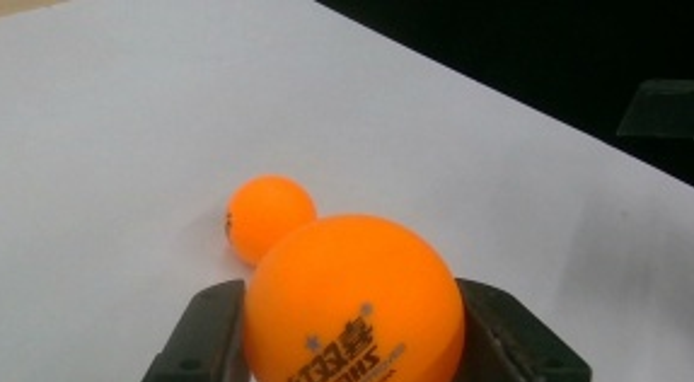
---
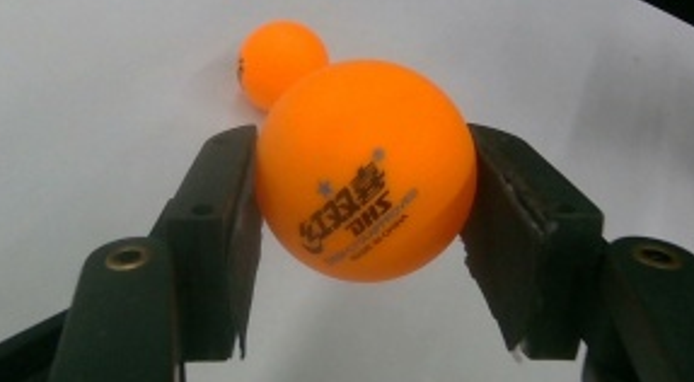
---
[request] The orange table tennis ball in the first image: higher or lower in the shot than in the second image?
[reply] lower
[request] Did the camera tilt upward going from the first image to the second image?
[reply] no
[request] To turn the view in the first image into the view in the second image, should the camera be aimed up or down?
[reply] down
